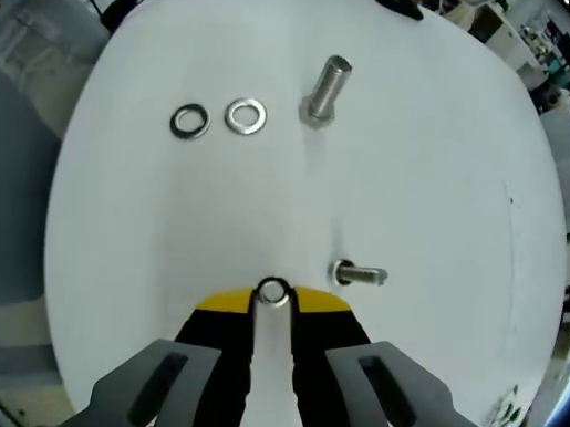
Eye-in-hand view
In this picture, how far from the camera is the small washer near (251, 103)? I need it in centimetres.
Approximately 19.6 centimetres.
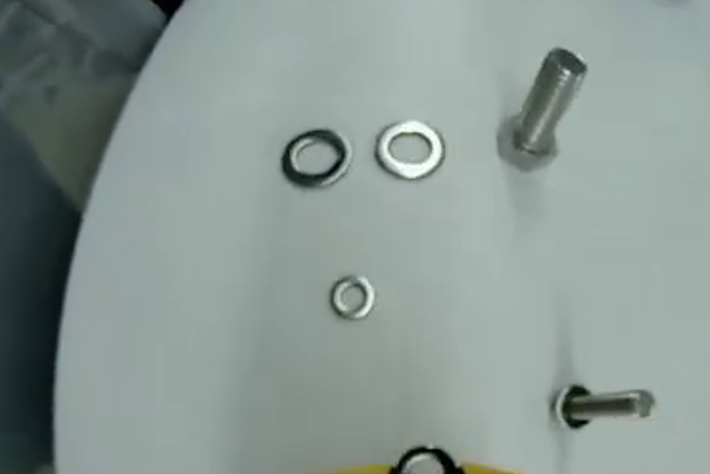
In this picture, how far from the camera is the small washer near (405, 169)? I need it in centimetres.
Approximately 19.3 centimetres.
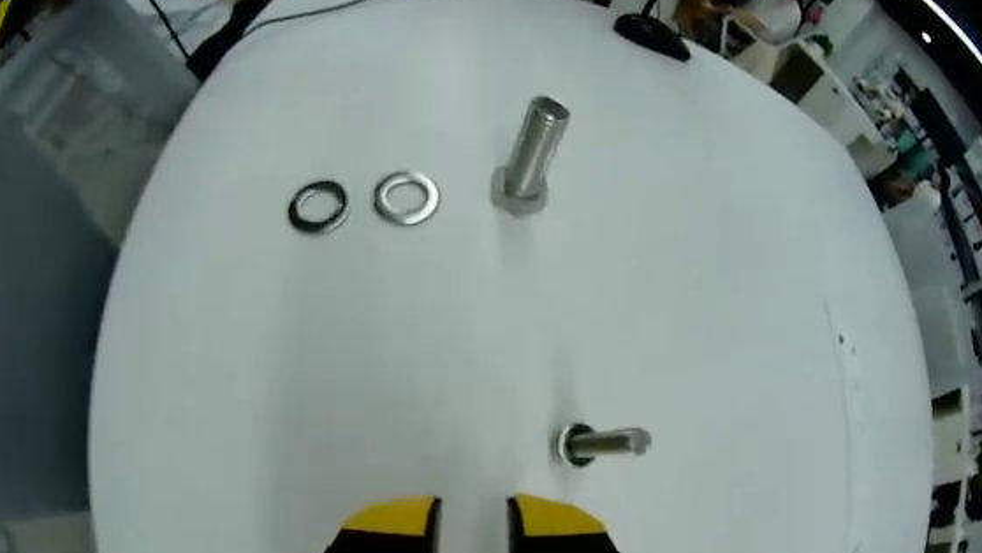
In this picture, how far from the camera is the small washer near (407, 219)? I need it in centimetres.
Approximately 18.4 centimetres.
